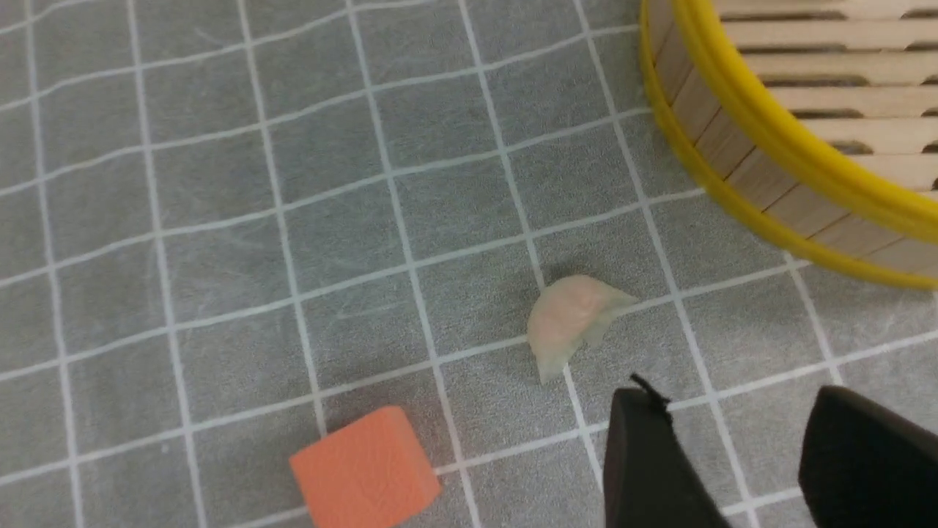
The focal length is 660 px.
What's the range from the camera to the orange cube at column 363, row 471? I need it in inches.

Approximately 8.4 in.

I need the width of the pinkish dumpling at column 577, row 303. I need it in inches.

Approximately 1.5 in.

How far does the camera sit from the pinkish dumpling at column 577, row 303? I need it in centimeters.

Approximately 25.2 cm.

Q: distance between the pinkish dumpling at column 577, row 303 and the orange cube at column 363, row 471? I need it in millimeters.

Approximately 99 mm.

